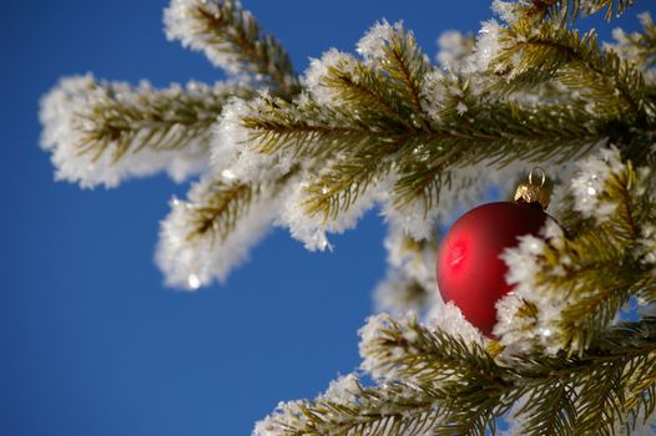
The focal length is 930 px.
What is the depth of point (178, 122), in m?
0.48
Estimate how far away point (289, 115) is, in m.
0.39
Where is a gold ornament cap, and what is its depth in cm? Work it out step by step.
Position in the image: (534, 191)
Edge pixels: (530, 203), (541, 168)
Apparent size = sqrt((541 - 530)**2 + (203 - 168)**2) = 37 px
Physical size ~ 1.6 cm
Depth = focal length * physical size / apparent size = 930 * 1.6 / 37 = 40.2 cm
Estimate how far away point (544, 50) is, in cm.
37.6
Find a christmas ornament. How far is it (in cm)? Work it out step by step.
Position in the image: (484, 249)
Edge pixels: (457, 305), (536, 168)
Apparent size = sqrt((536 - 457)**2 + (305 - 168)**2) = 158 px
Physical size ~ 6.5 cm
Depth = focal length * physical size / apparent size = 930 * 6.5 / 158 = 38.3 cm
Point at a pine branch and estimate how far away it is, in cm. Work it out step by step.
Position in the image: (415, 146)
Edge pixels: (258, 150), (614, 127)
Apparent size = sqrt((614 - 258)**2 + (150 - 127)**2) = 357 px
Physical size ~ 15.7 cm
Depth = focal length * physical size / apparent size = 930 * 15.7 / 357 = 40.9 cm
